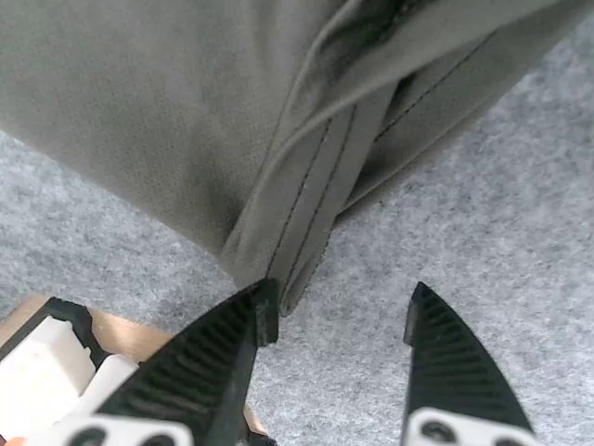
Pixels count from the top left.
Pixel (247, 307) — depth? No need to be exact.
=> 11 cm.
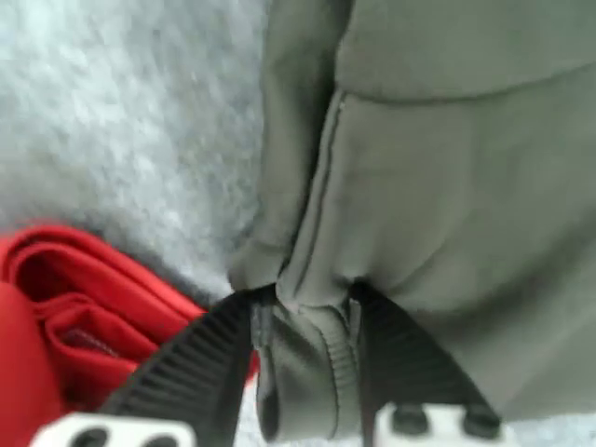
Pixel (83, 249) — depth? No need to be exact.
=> 10 cm.
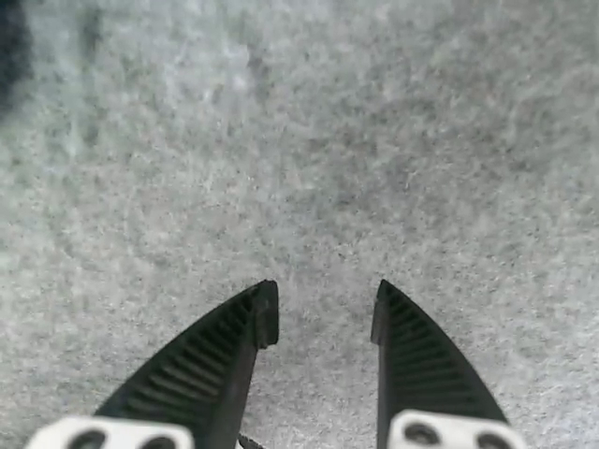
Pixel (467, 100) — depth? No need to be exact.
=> 13 cm.
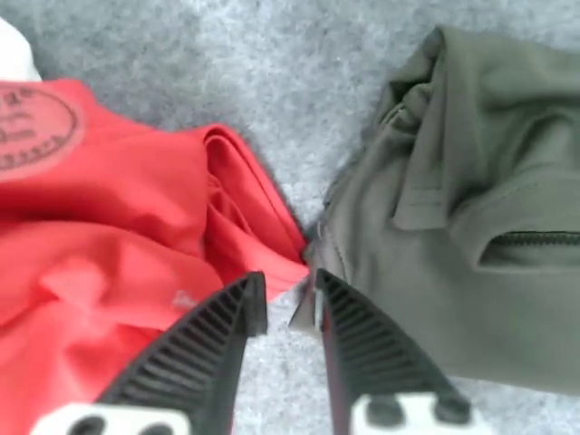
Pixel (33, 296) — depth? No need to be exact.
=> 9 cm.
